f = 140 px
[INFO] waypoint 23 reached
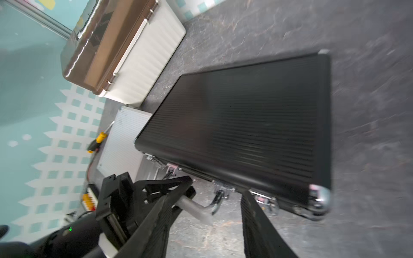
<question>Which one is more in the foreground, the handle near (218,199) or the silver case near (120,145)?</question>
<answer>The handle.</answer>
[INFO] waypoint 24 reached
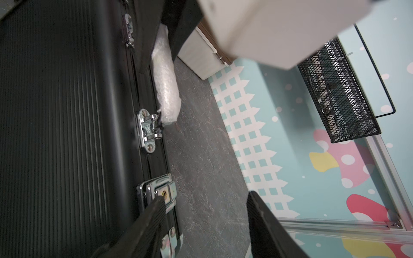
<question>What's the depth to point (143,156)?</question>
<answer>Roughly 0.115 m.</answer>
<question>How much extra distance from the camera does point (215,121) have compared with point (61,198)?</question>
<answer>Roughly 0.509 m.</answer>
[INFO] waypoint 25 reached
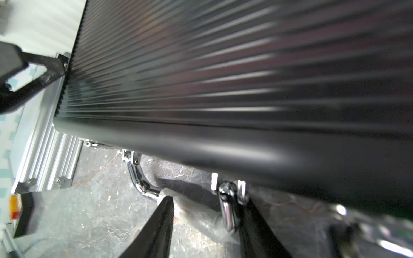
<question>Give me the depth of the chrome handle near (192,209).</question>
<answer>Roughly 0.102 m.</answer>
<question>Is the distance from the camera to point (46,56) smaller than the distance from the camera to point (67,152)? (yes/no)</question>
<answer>Yes.</answer>
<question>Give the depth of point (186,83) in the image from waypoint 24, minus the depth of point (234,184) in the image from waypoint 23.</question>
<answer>0.374 m.</answer>
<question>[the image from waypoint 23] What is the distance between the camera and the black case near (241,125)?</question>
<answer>Roughly 0.197 m.</answer>
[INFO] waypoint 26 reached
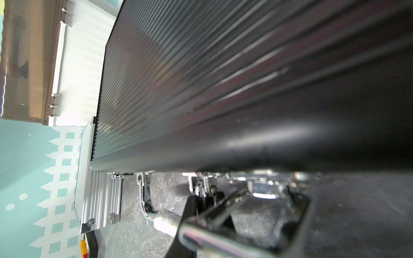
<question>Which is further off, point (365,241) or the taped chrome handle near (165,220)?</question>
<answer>The taped chrome handle near (165,220).</answer>
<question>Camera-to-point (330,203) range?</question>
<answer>Roughly 0.073 m.</answer>
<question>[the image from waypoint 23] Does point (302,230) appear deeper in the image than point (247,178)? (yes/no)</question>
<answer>Yes.</answer>
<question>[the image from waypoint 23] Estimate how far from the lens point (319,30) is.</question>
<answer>Roughly 0.276 m.</answer>
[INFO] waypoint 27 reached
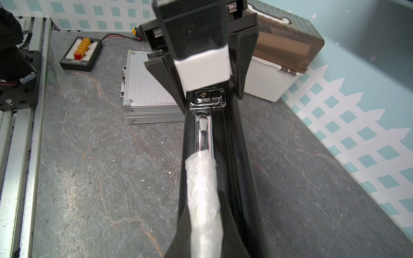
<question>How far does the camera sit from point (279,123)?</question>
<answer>Roughly 0.488 m.</answer>
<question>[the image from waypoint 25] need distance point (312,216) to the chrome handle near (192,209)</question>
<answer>Roughly 0.071 m.</answer>
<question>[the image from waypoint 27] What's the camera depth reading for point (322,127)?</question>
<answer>Roughly 0.509 m.</answer>
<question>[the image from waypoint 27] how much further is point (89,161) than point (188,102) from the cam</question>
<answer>Roughly 0.119 m.</answer>
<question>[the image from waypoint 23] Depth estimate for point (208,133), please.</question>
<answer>Roughly 0.217 m.</answer>
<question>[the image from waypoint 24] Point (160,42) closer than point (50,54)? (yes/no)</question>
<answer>Yes.</answer>
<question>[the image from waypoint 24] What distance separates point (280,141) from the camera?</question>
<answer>Roughly 0.581 m.</answer>
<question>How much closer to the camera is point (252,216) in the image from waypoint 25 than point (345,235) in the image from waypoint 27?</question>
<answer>0.253 m.</answer>
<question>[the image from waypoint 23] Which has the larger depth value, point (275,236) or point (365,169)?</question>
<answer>Point (365,169).</answer>
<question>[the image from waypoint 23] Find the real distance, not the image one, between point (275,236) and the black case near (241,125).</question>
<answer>Roughly 0.142 m.</answer>
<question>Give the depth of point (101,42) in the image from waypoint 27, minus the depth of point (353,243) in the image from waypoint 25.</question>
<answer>0.418 m.</answer>
